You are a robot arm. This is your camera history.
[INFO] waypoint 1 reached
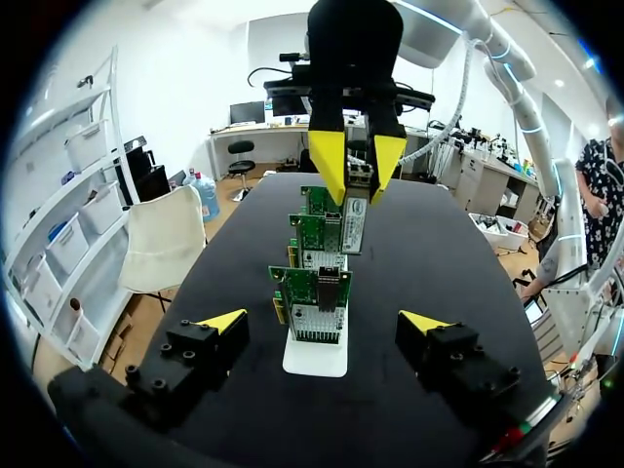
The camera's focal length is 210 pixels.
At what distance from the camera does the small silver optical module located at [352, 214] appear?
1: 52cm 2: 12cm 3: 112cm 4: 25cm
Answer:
2
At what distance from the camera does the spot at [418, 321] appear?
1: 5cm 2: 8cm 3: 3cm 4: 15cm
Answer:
2
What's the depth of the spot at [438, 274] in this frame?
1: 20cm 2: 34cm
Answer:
2
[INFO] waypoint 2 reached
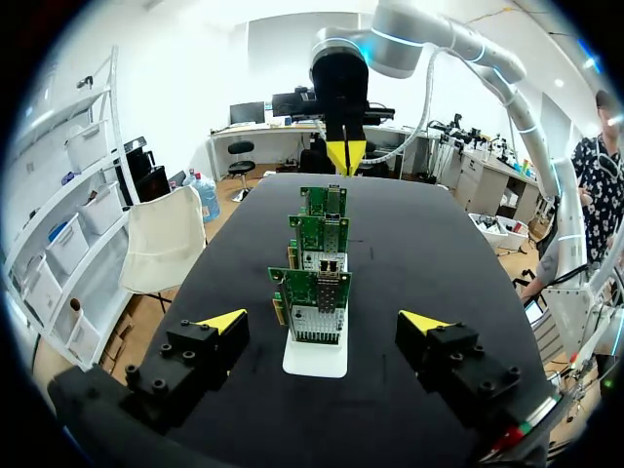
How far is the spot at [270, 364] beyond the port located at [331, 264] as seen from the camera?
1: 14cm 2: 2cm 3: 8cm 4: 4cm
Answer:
3
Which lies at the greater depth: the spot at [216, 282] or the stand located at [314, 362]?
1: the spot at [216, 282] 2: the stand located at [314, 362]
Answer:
1
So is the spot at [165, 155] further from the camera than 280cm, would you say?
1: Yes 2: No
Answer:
2
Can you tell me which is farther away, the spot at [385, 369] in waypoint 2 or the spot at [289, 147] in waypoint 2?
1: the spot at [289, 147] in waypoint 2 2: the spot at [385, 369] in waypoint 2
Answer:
1
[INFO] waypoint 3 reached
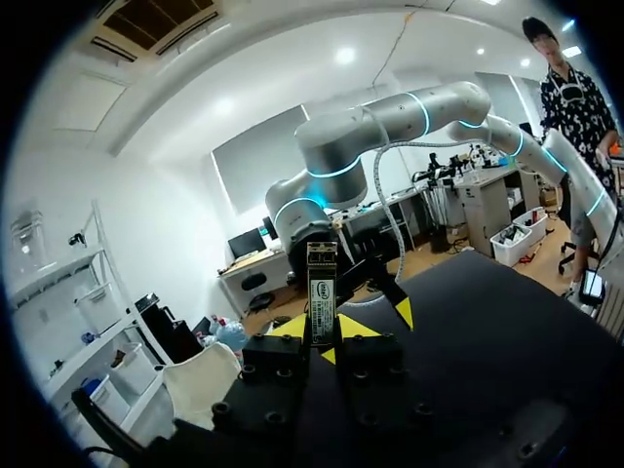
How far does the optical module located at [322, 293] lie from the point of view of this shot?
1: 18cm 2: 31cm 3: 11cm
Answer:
3
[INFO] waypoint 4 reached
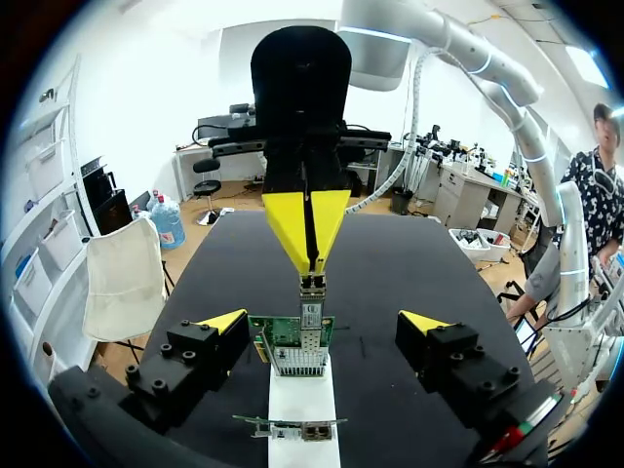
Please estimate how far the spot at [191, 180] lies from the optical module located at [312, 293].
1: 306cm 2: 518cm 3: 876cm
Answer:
1
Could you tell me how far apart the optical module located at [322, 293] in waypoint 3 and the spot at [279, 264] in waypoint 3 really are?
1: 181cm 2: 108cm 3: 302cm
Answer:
3
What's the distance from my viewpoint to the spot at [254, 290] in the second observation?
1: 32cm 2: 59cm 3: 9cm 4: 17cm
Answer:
1
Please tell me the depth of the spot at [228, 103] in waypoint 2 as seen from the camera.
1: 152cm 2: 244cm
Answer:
2
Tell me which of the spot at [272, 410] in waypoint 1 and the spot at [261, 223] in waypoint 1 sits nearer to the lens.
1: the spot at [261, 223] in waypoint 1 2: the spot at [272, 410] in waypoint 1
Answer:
2
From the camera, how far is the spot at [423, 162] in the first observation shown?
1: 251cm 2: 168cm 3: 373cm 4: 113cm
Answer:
1
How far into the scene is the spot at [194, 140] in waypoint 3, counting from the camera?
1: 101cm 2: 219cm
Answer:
2
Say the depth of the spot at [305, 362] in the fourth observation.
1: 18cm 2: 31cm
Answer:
1
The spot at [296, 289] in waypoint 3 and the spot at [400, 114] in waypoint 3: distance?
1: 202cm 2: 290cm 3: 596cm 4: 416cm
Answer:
2
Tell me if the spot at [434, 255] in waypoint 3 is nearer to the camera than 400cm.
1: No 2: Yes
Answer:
2
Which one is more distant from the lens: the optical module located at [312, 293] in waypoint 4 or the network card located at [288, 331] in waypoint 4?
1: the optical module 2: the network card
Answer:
2
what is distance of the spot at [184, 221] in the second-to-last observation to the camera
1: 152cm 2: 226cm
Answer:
2
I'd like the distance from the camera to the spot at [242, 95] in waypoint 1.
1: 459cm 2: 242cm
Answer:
2
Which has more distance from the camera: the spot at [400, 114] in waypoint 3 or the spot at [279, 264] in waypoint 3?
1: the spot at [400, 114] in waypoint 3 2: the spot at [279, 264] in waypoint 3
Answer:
2
